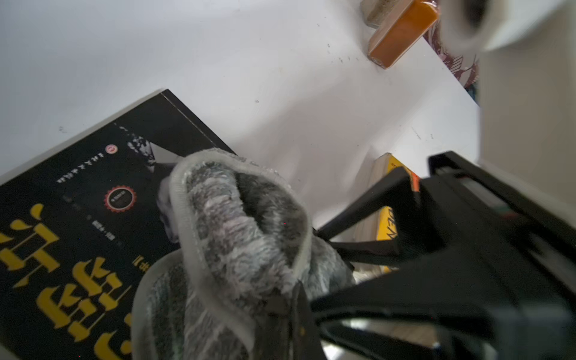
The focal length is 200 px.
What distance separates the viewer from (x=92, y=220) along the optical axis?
0.395ft

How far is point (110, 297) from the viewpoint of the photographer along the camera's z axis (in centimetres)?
11.3

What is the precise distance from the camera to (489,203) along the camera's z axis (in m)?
0.084

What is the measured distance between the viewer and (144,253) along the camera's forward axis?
0.125 metres

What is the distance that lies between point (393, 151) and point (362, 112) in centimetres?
6.3

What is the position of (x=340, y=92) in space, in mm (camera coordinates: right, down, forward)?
(69, -102, 260)

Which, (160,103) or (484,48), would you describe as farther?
(160,103)

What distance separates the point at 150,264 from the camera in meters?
0.124

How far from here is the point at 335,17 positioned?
1.022ft

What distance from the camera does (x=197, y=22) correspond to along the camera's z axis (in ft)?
0.688

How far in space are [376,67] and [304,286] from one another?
0.326 metres

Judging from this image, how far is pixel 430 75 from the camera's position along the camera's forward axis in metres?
0.369

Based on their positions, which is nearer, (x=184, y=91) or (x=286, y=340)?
(x=286, y=340)

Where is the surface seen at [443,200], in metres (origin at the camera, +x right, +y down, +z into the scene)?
(0.070, 0.010, 0.090)

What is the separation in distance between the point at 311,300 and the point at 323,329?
0.020 m

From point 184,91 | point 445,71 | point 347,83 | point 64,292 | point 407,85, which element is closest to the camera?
point 64,292

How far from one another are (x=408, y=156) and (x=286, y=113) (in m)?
0.179

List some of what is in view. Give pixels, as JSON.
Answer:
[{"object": "grey cloth", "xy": [243, 233]}]
